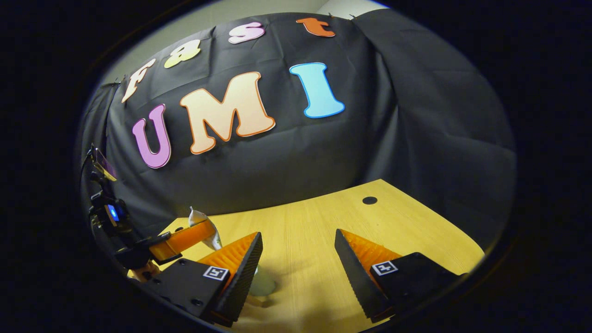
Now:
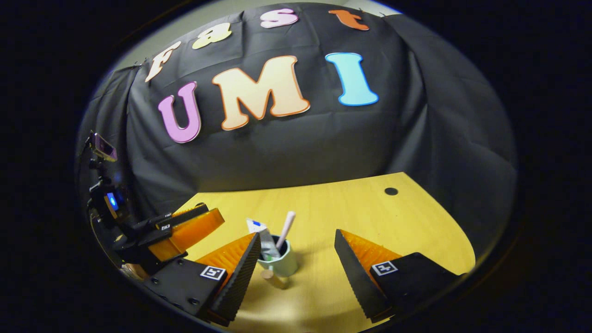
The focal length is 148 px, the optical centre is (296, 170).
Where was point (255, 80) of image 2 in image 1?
[220, 100]
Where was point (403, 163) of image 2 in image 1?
[379, 169]
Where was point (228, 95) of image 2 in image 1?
[194, 118]
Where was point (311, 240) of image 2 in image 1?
[287, 261]
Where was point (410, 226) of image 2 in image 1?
[395, 234]
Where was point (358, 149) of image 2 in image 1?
[329, 161]
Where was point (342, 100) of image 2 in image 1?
[307, 113]
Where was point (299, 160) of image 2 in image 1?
[270, 179]
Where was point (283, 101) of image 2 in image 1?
[248, 120]
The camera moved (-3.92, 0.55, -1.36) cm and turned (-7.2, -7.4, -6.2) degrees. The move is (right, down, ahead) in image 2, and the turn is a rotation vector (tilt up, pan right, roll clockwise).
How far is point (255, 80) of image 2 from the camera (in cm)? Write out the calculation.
Same point in image 1: (220, 100)
Lens distortion: too large to triangulate
Depth by eye ≈ 47.6 cm
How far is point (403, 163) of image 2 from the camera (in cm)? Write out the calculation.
Same point in image 1: (379, 169)
Lens distortion: too large to triangulate
Depth by eye ≈ 56.2 cm
